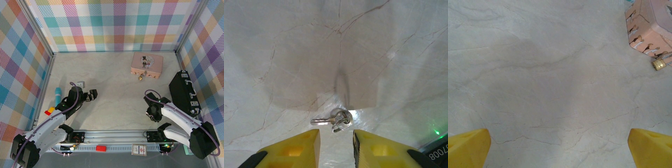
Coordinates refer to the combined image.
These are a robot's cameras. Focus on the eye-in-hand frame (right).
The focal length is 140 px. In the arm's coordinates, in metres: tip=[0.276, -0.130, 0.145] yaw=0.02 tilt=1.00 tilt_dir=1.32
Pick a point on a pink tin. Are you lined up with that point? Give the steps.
Pink tin: at (651, 24)
Where the gripper would land if lowered straight down: (524, 147)
Offset right in the picture ≈ 0.271 m
Offset up in the picture ≈ 0.284 m
Picture right, in the arm's axes = (cos(yaw), sin(yaw)) = (cos(0.02), sin(0.02)) = (1.000, 0.020)
Picture up, in the arm's axes = (-sin(yaw), cos(yaw)) = (-0.020, 1.000)
Move = offset right × picture right + offset up × picture up = 0.271 × (1.000, 0.020) + 0.284 × (-0.020, 1.000) = (0.265, 0.289) m
Goal = tip + move = (0.276, -0.130) + (0.265, 0.289) = (0.541, 0.159) m
Length of the move = √(0.265² + 0.289²) = 0.392 m
Lined up (within 0.02 m)? 0.392 ≥ 0.02, so no
